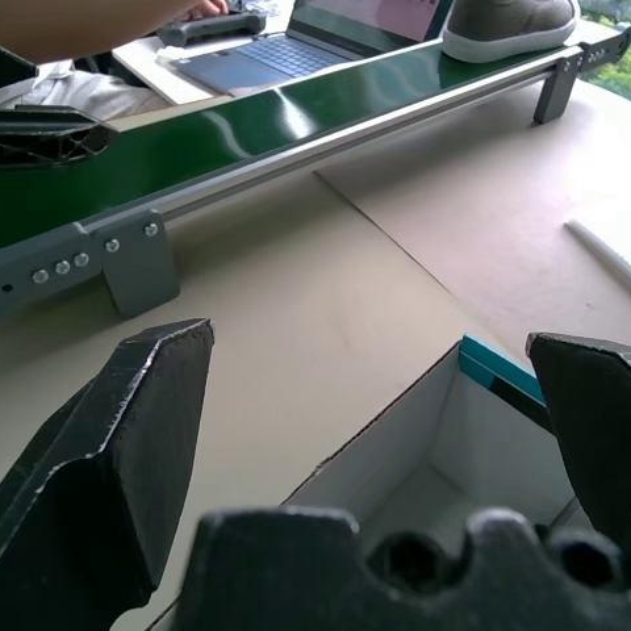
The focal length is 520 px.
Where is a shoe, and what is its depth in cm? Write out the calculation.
Position in the image: (487, 32)
Endpoints: (444, 31), (572, 31)
Size in pixels = 572 - 444 = 128 px
Physical size ≈ 11.7 cm
Distance from the camera = focal length · physical size / size in pixels = 520 · 11.7 / 128 = 47.5 cm
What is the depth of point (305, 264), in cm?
35.5
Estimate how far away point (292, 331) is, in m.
0.311
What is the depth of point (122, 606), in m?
0.065
